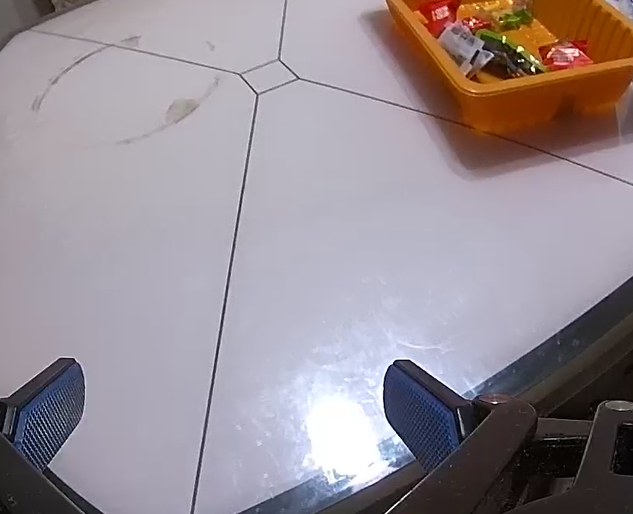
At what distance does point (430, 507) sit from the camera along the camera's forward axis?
0.065 meters

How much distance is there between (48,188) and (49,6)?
4.150 feet

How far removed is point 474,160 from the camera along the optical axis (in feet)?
1.489

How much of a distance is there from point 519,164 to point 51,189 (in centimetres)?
40.6

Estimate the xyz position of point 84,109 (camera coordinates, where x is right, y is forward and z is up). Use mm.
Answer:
(-241, 556, 154)

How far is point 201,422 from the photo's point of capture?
336mm

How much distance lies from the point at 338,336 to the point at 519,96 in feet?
0.788

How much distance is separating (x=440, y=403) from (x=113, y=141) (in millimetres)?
479

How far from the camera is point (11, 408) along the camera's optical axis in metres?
0.092

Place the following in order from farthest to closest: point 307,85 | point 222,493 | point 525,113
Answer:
point 307,85 → point 525,113 → point 222,493

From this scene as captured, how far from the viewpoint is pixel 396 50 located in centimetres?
56.6

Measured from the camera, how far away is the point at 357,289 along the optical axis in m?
0.387

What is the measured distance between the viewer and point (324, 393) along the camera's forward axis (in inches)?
13.47

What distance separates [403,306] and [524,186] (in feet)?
0.485

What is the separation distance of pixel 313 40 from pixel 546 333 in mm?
398

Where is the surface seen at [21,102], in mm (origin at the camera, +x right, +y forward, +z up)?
(-336, 583, 178)

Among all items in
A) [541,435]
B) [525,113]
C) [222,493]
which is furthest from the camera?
[525,113]

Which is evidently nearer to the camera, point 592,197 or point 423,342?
point 423,342

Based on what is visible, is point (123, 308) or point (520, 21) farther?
point (520, 21)

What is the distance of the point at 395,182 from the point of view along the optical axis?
1.465 ft

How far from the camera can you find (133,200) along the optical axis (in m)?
0.460

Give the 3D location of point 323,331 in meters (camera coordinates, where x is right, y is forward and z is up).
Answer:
(0.005, 0.369, -0.048)
